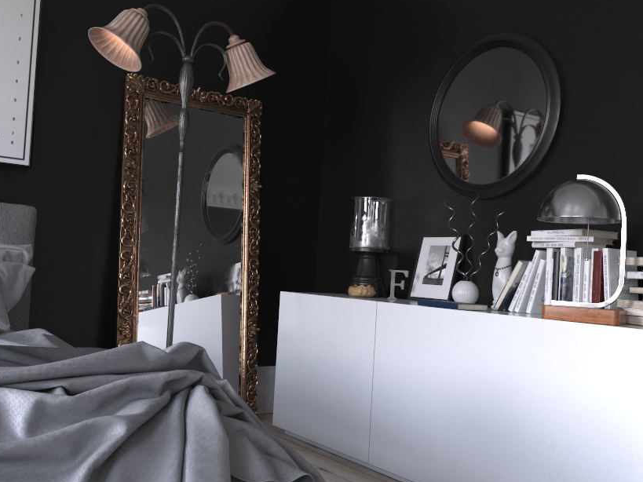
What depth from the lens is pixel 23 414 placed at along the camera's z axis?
155 centimetres

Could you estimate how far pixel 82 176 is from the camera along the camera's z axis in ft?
13.7

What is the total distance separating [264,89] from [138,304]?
1.78m

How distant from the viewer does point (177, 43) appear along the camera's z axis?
12.6 feet

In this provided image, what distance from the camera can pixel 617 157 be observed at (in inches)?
131

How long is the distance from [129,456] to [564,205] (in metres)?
1.93

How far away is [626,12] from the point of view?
3362 mm

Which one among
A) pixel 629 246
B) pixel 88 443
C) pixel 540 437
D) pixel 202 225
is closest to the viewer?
pixel 88 443

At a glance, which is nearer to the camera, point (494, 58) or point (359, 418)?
point (359, 418)

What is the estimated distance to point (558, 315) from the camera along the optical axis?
2.79m

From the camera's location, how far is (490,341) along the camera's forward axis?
3.03m

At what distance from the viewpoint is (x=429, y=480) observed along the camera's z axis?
10.7 ft

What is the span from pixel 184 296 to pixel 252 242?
0.62 m

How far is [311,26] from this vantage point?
17.0 feet

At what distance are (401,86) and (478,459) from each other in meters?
2.51

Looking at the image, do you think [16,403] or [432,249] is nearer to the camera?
[16,403]

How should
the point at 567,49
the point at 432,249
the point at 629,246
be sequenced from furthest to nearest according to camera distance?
the point at 432,249 > the point at 567,49 > the point at 629,246

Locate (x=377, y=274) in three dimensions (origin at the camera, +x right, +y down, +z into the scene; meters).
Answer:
(0.35, 0.21, 4.39)

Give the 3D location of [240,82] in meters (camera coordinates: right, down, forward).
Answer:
(-0.46, -0.91, 3.99)

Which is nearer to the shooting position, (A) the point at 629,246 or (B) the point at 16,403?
(B) the point at 16,403

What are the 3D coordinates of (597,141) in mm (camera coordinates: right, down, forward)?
(1331, -480, 3431)

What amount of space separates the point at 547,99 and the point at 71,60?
273 cm

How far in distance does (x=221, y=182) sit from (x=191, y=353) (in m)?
2.62
